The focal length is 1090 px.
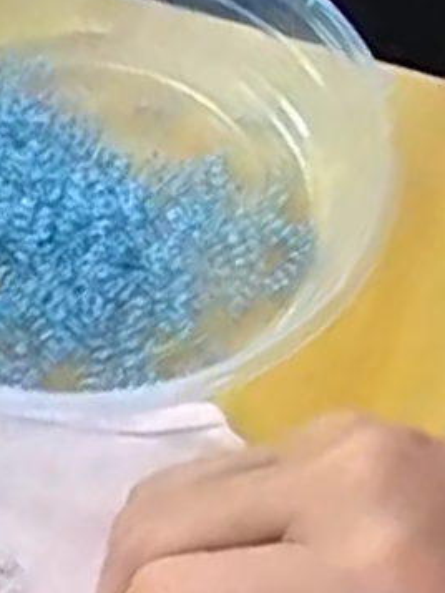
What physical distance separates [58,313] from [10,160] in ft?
0.195

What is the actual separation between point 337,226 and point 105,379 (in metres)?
0.094

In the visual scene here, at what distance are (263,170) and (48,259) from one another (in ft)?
0.304

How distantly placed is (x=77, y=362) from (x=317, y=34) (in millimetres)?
149

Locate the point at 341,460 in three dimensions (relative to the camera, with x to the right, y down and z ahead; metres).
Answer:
(0.023, 0.032, 0.216)

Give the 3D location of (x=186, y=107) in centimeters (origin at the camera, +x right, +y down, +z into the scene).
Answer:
(-1.4, -7.0, 41.6)

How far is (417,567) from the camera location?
207mm

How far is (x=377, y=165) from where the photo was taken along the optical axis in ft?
1.188

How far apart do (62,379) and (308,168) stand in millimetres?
120

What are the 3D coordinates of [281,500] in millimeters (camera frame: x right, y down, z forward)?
(12, 40, 215)

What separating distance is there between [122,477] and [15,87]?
15.4 centimetres

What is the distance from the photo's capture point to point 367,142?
373 mm

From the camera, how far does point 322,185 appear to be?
0.387 metres

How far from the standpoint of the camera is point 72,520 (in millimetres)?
319

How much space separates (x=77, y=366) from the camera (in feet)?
1.125

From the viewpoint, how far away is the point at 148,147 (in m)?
0.411

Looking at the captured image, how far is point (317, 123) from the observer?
39.6 cm

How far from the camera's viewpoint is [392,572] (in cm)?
20.5
